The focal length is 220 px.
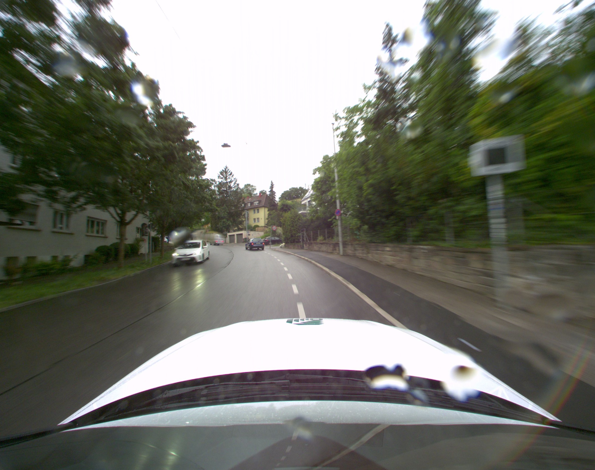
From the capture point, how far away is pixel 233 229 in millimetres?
68304

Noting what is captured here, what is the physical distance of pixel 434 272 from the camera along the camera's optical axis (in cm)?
635

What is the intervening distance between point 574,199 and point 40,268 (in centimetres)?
2008

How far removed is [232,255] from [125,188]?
34.0ft

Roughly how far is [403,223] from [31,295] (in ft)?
40.4

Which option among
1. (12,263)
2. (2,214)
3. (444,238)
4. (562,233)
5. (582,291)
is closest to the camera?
(582,291)

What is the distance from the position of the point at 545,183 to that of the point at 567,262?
168 centimetres

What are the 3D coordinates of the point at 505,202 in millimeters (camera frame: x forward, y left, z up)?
(4458, -4073, 605)

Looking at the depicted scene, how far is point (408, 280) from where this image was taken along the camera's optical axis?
21.0 ft

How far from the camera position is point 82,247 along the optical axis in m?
15.3

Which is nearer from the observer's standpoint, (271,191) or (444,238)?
(444,238)

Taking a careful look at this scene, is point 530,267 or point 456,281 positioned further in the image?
point 456,281

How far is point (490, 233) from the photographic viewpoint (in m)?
4.93

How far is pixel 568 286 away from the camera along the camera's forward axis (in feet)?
12.9

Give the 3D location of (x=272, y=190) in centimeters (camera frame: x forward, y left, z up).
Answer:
(6351, 824, 1211)

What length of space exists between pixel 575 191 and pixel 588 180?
263 millimetres

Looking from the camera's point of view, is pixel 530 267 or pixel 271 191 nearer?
pixel 530 267

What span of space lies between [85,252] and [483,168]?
21876 mm

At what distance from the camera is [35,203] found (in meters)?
8.79

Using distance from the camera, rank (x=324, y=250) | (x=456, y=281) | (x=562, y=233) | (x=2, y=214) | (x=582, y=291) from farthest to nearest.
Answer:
1. (x=324, y=250)
2. (x=2, y=214)
3. (x=456, y=281)
4. (x=562, y=233)
5. (x=582, y=291)

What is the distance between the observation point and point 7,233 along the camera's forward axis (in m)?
10.4

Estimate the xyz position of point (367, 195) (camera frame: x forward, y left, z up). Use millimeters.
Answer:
(9310, -2735, 1574)

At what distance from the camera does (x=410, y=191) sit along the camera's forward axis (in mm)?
7069
